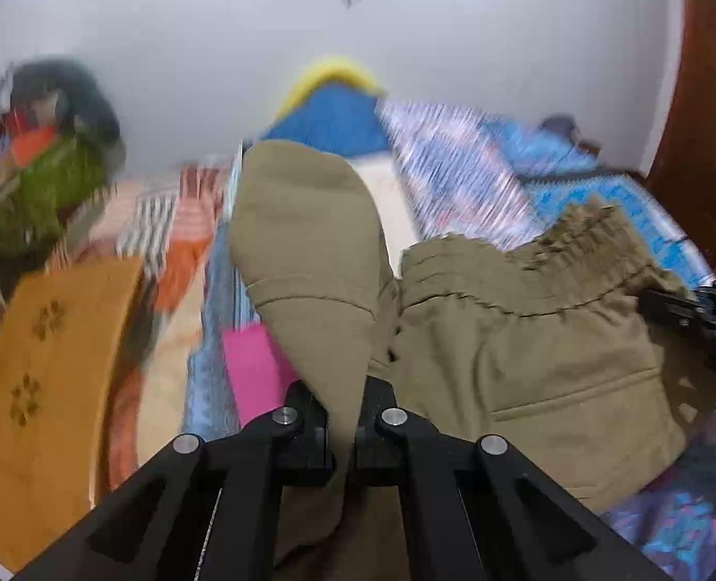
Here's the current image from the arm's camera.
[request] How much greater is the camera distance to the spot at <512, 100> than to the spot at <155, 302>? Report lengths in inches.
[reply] 26.9
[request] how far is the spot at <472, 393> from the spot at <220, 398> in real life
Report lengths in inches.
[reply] 8.0
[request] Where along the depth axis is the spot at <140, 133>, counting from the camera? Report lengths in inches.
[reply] 36.8
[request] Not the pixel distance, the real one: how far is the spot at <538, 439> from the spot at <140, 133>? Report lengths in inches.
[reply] 55.9
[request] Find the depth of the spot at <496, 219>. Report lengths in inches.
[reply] 12.8
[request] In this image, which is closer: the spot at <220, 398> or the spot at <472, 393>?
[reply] spot at <472, 393>
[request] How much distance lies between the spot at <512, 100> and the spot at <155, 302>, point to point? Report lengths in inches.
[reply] 58.7
